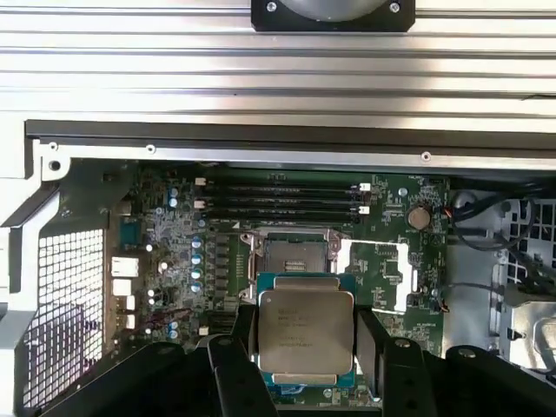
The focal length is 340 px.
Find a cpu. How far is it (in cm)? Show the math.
Location: (306, 332)
Edge pixels: (305, 387), (306, 274)
Size in pixels = √((306 - 305)² + (387 - 274)²) = 113 px
True size ≈ 5.1 cm
Depth = focal length × true size / size in pixels = 340 × 5.1 / 113 = 15.3 cm
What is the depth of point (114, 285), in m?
0.298
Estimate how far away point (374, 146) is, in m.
0.171
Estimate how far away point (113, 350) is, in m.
0.302
